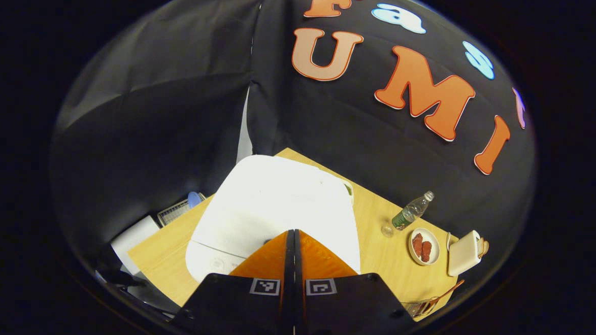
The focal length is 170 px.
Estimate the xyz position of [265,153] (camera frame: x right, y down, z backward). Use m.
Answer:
(-0.225, -0.110, -1.097)

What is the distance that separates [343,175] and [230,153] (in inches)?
29.35

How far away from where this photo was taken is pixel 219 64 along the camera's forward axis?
1.737 feet

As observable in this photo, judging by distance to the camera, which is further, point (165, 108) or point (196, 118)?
point (196, 118)

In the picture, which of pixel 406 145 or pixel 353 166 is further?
pixel 353 166

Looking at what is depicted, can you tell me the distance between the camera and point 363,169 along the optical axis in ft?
2.22

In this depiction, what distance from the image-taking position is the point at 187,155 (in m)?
0.68

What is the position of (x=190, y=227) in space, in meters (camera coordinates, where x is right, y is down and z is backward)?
(-0.290, 0.184, -0.340)

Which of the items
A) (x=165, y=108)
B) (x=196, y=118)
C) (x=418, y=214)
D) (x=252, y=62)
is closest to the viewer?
(x=418, y=214)

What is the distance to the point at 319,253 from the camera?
0.10 metres

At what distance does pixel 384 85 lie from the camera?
0.47 m

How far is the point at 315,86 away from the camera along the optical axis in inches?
25.41

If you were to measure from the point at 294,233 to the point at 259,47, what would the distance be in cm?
96.2

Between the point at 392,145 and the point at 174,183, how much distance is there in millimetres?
1060

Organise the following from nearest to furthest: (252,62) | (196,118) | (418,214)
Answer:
(418,214) → (196,118) → (252,62)

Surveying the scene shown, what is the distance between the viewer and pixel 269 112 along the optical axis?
885mm

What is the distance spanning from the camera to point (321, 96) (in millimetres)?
652

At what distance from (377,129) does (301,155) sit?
1.219 ft

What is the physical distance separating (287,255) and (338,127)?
25.69 inches

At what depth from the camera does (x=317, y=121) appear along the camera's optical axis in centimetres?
71.8

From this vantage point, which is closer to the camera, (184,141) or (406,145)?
(406,145)

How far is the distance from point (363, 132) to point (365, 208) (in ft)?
1.11

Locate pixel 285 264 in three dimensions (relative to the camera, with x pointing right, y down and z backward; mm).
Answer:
(-8, 71, -87)
